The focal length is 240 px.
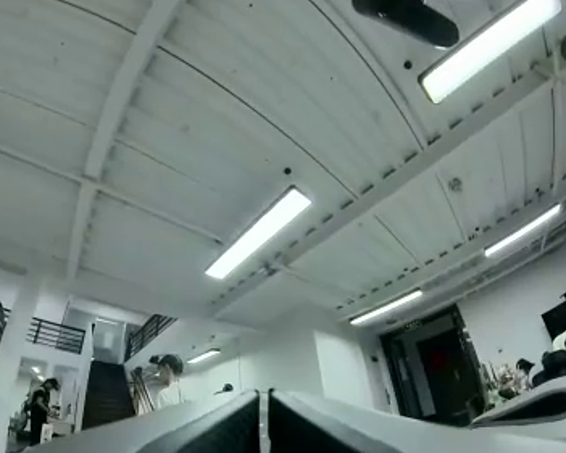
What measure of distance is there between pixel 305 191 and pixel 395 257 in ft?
5.788

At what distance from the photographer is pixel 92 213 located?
1.884m

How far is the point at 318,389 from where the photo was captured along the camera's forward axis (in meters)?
2.834

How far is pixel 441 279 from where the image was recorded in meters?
3.714

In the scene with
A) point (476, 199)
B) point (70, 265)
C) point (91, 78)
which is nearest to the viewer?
point (91, 78)

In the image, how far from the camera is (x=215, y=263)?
201.0 centimetres

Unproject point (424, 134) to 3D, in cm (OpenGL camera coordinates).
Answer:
(115.4, 77.9, -187.1)

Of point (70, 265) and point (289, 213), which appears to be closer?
point (289, 213)

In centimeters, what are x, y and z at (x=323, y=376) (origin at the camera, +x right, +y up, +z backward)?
(59.7, -203.5, -293.3)

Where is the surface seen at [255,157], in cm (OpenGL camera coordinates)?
(-20.1, 52.8, -184.3)

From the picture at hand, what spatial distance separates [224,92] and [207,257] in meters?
1.686

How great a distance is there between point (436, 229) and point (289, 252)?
1.839 meters

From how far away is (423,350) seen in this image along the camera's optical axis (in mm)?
4352

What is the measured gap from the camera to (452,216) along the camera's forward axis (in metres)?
2.659

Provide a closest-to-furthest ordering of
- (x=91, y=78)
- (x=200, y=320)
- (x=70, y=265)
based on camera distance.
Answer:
(x=91, y=78), (x=70, y=265), (x=200, y=320)

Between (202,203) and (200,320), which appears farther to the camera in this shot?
(200,320)

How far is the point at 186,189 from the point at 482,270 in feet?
14.556

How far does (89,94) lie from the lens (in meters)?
1.240

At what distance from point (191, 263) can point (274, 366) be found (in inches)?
87.68

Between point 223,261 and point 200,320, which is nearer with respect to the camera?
point 223,261

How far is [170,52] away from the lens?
123.0 centimetres

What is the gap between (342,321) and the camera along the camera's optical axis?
407.0 centimetres

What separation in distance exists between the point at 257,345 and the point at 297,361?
0.947m
